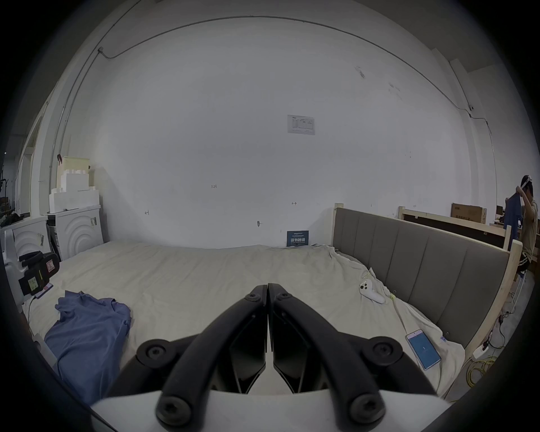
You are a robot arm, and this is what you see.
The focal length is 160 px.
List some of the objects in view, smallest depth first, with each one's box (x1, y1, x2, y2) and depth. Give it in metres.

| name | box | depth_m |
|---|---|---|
| white game controller | [359, 279, 385, 304] | 0.516 |
| white paper notice | [287, 115, 315, 135] | 1.116 |
| dark blue sign | [287, 230, 309, 247] | 1.240 |

